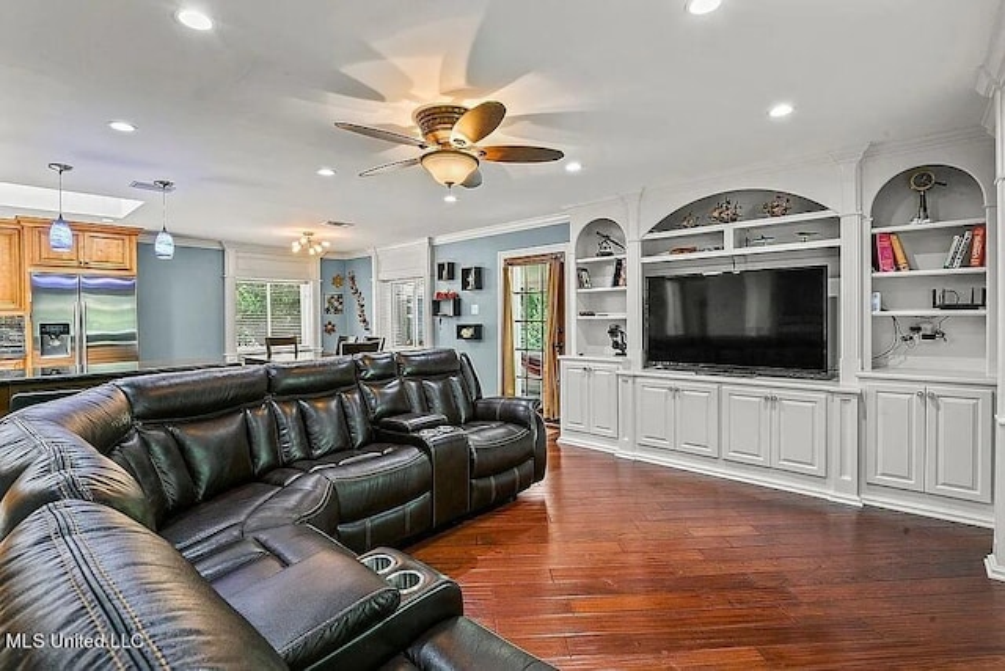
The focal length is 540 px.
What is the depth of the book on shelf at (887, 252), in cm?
397.1
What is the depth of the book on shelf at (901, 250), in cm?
394.5
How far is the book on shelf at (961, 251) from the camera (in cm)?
369.5
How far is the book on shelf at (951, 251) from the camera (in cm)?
374.0
